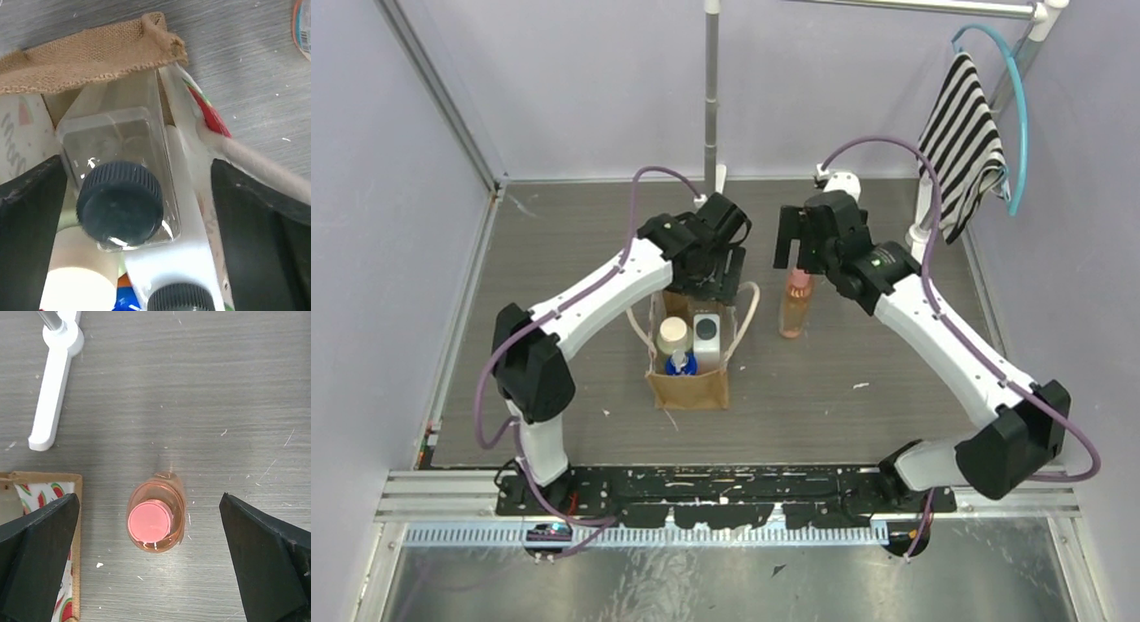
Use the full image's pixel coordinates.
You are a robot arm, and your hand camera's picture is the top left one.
lateral gap to the dark cap at pixel <119, 204> - 0.7 cm to the left
